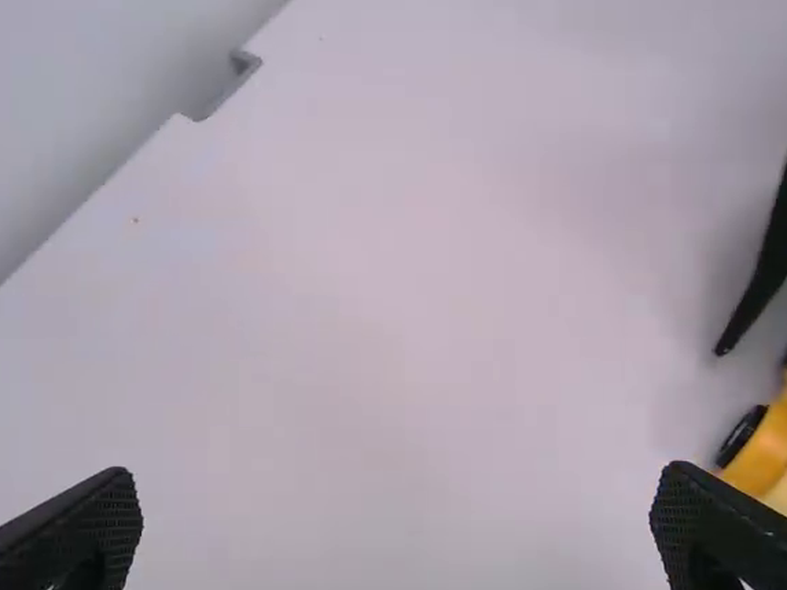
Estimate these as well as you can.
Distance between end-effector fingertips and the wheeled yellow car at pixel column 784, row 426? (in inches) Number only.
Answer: 5.8
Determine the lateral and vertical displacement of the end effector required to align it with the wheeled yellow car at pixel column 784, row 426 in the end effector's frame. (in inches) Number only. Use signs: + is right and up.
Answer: [5.0, -1.6]
